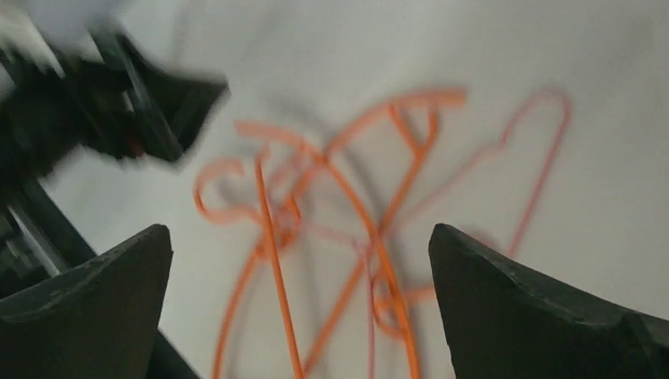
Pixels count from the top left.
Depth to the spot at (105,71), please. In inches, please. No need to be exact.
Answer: Around 10 in
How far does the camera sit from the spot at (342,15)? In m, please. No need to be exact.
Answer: Around 0.51 m
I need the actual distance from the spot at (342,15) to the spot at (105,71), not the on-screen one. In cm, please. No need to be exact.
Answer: Around 31 cm
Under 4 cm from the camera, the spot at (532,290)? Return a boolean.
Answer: False
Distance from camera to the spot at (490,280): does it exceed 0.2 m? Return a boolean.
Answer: False
